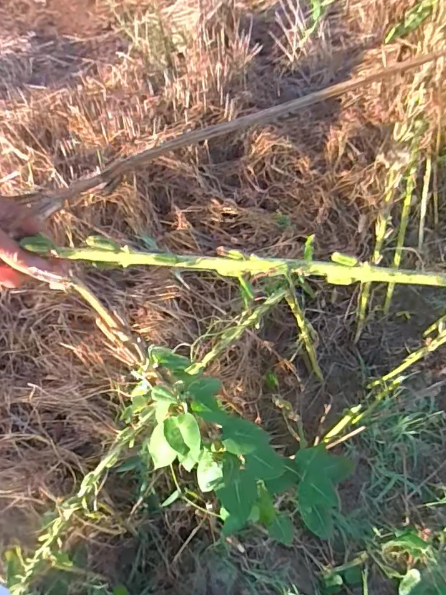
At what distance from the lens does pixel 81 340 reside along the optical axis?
1.122 m

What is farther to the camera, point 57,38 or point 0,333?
point 57,38

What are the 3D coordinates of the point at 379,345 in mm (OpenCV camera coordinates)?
(472, 155, 1290)

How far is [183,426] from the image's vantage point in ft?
1.584

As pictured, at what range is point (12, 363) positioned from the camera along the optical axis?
1.098 meters

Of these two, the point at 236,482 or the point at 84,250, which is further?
the point at 236,482

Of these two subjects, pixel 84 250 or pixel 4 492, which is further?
pixel 4 492

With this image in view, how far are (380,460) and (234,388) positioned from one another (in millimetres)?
441

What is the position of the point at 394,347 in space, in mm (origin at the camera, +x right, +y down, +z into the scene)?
(517, 160, 1287)

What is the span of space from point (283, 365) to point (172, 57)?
1.243 m

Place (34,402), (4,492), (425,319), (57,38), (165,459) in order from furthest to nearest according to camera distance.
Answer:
1. (57,38)
2. (425,319)
3. (34,402)
4. (4,492)
5. (165,459)

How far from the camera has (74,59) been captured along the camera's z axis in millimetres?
2077

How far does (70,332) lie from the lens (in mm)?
1130

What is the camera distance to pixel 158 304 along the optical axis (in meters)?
1.135

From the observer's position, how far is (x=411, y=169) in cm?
105.4

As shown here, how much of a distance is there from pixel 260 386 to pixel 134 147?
807 millimetres

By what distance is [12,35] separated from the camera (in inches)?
93.36

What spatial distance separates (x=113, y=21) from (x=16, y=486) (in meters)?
2.012

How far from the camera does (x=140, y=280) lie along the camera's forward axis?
122.8cm

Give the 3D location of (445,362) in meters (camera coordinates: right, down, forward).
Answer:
(0.648, 0.198, 1.239)

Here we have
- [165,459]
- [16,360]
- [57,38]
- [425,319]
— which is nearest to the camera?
[165,459]

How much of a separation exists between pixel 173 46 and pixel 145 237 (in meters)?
0.831

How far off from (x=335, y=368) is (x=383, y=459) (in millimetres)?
282
